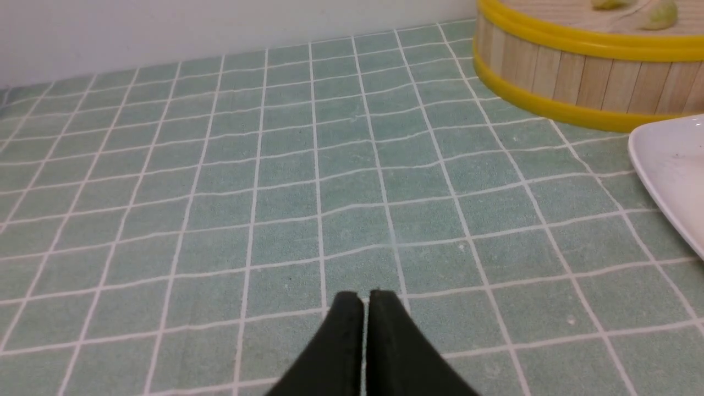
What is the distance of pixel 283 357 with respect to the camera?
26.4cm

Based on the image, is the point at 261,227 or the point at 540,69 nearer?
the point at 261,227

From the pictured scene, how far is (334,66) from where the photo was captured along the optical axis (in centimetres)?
50.7

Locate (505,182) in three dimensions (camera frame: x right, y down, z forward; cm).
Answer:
(10.5, -1.5, 34.4)

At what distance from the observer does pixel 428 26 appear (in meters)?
0.550

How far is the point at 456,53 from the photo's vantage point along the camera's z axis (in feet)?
1.629

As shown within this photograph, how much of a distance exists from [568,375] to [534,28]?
247 millimetres

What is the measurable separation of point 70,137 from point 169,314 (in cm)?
25.7

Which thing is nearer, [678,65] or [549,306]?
[549,306]

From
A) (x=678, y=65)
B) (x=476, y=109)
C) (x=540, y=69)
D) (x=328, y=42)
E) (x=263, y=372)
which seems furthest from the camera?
(x=328, y=42)

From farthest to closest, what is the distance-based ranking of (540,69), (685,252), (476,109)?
(476,109), (540,69), (685,252)

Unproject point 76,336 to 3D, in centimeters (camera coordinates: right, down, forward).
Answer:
(-16.1, 7.7, 28.9)

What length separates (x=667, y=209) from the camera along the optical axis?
28.4 cm

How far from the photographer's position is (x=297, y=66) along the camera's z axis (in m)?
0.514

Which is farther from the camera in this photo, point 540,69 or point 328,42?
point 328,42

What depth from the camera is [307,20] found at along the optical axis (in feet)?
1.779

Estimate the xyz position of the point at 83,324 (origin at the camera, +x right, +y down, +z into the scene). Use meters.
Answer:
(-0.159, 0.071, 0.294)

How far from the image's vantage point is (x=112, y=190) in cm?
39.0

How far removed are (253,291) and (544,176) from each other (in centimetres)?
21.0

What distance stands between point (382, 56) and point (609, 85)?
0.750ft

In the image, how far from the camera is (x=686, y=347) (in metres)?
0.244

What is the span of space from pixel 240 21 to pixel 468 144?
0.300m

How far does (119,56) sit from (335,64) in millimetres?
240
